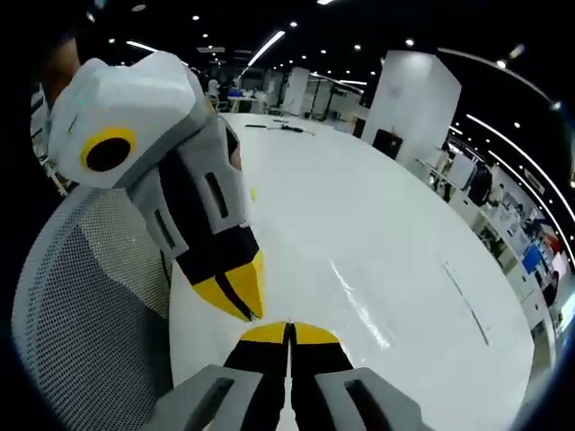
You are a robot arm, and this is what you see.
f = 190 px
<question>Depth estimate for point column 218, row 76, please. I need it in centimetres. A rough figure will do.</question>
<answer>392 centimetres</answer>
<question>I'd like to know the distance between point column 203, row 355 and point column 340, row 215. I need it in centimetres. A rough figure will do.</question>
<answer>38 centimetres</answer>
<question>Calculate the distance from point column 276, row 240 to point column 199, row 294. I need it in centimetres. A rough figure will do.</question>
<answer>21 centimetres</answer>
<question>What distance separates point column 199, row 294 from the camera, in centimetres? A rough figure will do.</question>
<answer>12 centimetres</answer>
